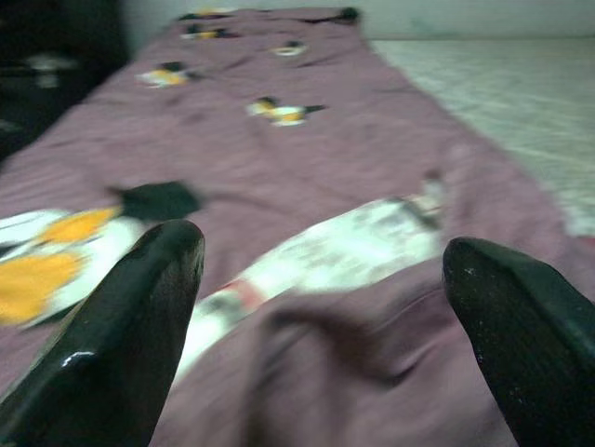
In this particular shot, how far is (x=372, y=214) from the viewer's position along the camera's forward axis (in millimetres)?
310

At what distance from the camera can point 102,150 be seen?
0.49m

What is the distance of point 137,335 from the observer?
63 millimetres

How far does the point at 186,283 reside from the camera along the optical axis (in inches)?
3.51

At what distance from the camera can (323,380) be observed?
6.53 inches

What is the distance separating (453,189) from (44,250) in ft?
1.10

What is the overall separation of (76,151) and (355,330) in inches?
18.63

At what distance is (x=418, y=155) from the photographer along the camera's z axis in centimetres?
46.2

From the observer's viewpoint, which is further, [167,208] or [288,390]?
[167,208]

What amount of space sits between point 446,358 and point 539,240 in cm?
11.3

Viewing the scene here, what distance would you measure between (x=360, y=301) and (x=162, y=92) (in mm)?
679

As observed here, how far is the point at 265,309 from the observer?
170mm

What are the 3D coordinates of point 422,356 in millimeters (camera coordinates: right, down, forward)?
(60, 64, 181)

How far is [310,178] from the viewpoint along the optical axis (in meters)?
0.41

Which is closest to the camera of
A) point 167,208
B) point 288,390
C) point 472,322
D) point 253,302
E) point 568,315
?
point 568,315

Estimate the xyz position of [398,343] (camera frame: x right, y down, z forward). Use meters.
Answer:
(0.048, 0.057, 0.180)

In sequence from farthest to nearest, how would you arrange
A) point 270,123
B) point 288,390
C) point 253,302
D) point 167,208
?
1. point 270,123
2. point 167,208
3. point 253,302
4. point 288,390

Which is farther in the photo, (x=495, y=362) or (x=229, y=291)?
(x=229, y=291)

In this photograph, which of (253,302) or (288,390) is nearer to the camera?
(288,390)

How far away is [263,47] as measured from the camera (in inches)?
39.20

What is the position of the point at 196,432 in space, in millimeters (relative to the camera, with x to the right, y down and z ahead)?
(-39, 82, 147)

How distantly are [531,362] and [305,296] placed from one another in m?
0.11

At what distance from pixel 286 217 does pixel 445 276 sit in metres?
0.26
